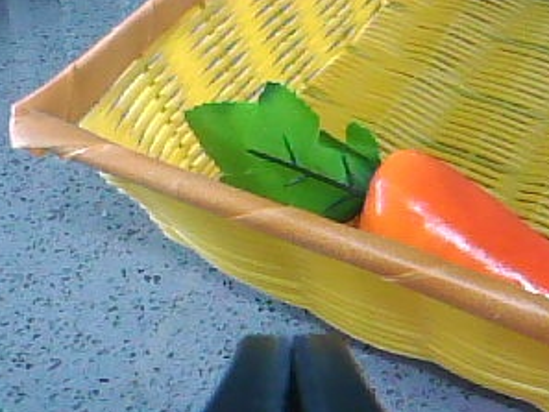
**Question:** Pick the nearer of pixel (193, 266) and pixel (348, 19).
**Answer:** pixel (193, 266)

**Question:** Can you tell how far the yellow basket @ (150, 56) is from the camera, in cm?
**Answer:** 30.1 cm

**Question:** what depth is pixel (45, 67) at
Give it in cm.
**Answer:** 41.8 cm

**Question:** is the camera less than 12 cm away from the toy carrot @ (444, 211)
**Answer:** no

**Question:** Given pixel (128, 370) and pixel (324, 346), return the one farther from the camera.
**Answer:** pixel (128, 370)

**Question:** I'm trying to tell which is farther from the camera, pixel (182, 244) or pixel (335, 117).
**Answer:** pixel (335, 117)

